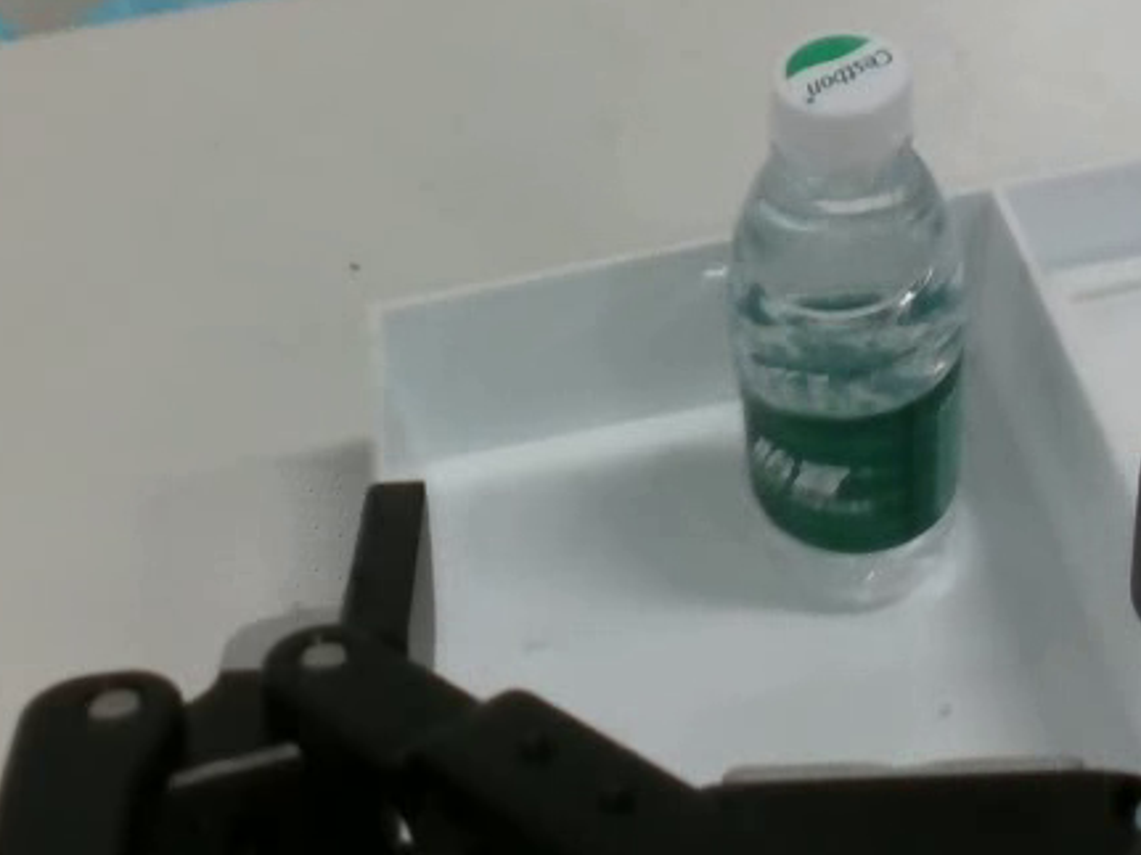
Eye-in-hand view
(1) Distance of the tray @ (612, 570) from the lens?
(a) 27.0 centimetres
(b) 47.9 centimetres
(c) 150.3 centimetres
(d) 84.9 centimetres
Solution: b
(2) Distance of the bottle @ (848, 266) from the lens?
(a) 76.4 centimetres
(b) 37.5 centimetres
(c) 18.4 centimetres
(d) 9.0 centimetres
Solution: b
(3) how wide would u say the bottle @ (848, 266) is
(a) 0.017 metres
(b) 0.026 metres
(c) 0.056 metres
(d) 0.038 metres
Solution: c
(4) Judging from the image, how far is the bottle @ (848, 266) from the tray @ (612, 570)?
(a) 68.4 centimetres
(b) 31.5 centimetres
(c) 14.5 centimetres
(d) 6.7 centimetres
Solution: c
